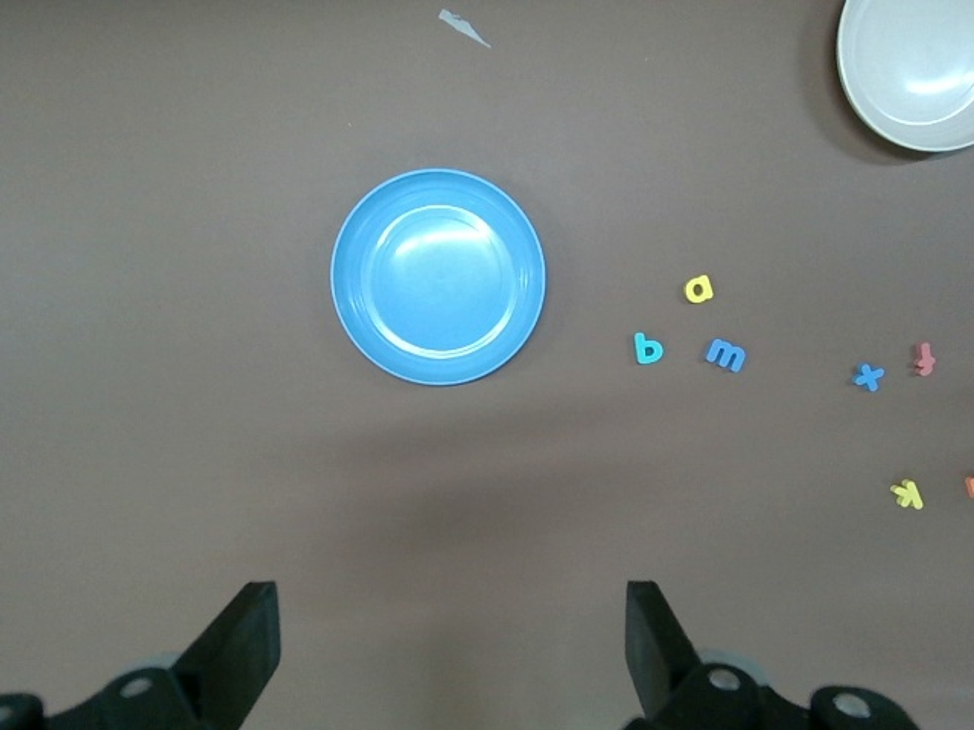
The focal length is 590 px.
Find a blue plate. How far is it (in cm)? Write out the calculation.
Position in the image: (437, 259)
Opposite edges: (438, 169), (438, 384)
Apparent size = 384 − 169 = 215 px
Actual size ≈ 19.8 cm
Distance from the camera = focal length × actual size ÷ apparent size = 590 × 19.8 ÷ 215 = 54.3 cm
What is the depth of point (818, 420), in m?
0.597
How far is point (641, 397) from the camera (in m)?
0.590
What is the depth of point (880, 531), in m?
0.616
